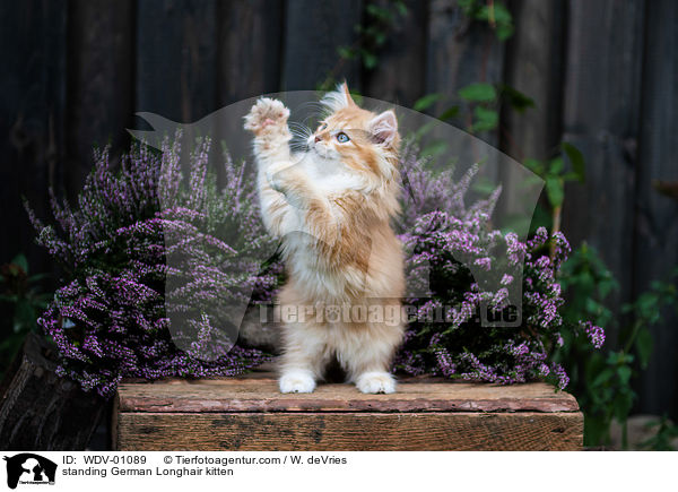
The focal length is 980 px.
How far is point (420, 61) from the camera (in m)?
1.386
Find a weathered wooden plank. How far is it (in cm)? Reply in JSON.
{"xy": [348, 432], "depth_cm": 94.3}
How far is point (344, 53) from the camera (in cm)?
134.0
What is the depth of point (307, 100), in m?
0.976
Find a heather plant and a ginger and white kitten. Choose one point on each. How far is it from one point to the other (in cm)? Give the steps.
Heather plant: pixel (142, 274), depth ~ 99.5 cm
Ginger and white kitten: pixel (333, 238), depth ~ 94.4 cm
Gap in the image plane ~ 19.7 cm
Depth gap = 99.5 - 94.4 = 5.1 cm
Total distance = sqrt(gap in the image plane**2 + depth gap**2) = sqrt(19.7**2 + 5.1**2) = 20.3 cm
